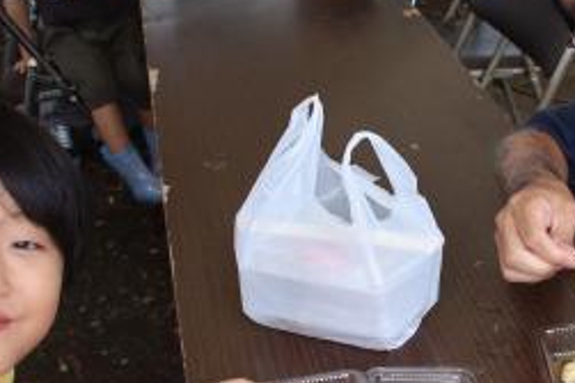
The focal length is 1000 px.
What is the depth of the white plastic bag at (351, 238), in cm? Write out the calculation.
Opposite edges: (318, 96), (318, 339)
Real size ≈ 32.0 cm
Size in the image = 339 − 96 = 243 px
Depth = focal length × real size / size in the image = 1000 × 32.0 / 243 = 131.7 cm
